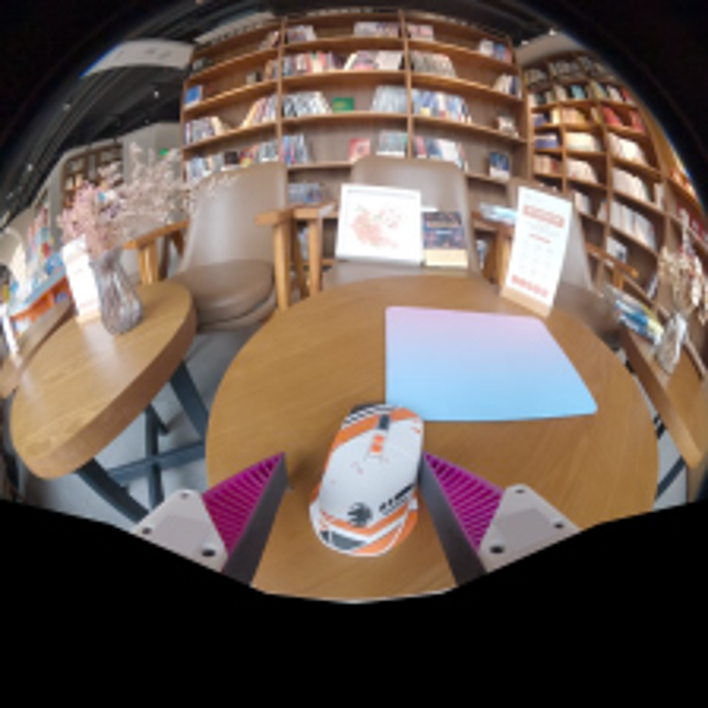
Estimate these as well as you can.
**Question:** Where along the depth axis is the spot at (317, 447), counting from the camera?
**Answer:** 21.5 cm

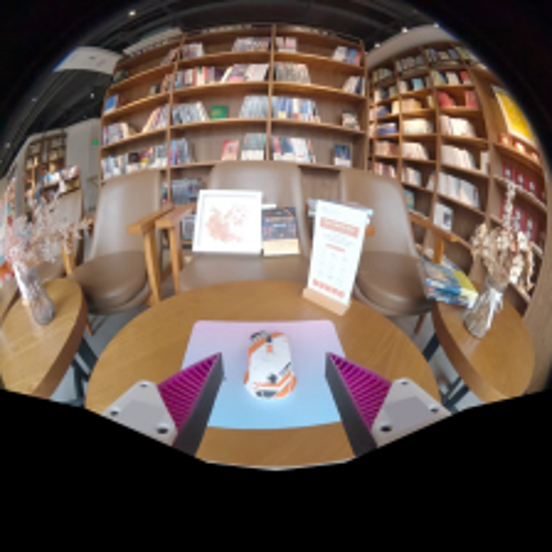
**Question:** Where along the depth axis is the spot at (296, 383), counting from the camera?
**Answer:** 28.1 cm

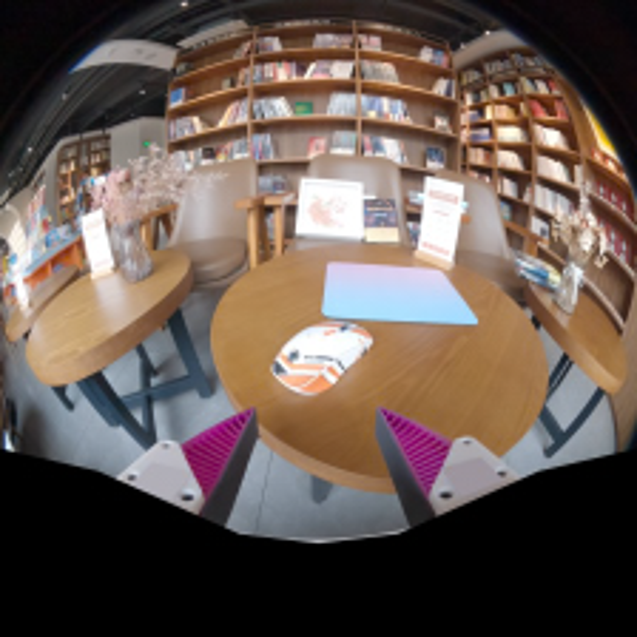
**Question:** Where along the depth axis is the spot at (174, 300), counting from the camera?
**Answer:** 44.0 cm

